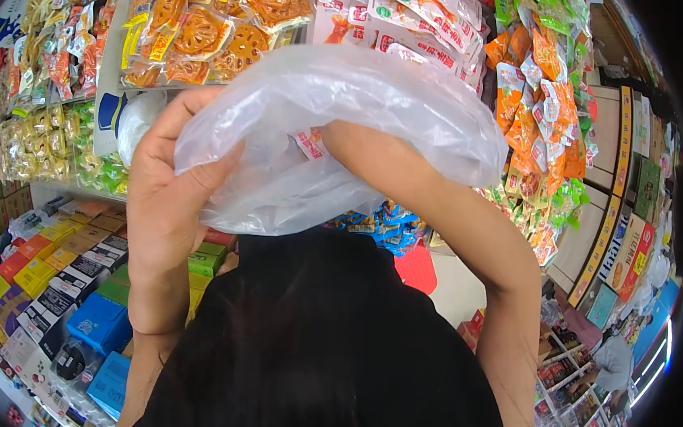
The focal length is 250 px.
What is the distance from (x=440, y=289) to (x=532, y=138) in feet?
2.639

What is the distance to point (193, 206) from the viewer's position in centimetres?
10.5

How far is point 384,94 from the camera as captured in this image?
0.264 ft

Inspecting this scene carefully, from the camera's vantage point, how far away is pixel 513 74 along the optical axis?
10.45 inches

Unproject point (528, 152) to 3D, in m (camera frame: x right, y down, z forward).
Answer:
(0.315, -0.104, 0.316)

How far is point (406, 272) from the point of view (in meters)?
0.955

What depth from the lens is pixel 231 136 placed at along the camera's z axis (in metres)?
0.093

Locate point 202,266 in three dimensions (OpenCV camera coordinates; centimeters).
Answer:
(-58.7, 22.5, 91.9)

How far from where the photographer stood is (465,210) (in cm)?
21.8

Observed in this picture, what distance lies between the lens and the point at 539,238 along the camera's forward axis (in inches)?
21.44

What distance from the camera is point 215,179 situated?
0.349ft

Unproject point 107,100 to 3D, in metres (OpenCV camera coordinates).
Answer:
(-0.381, -0.199, 0.237)

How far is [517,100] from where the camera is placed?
10.97 inches
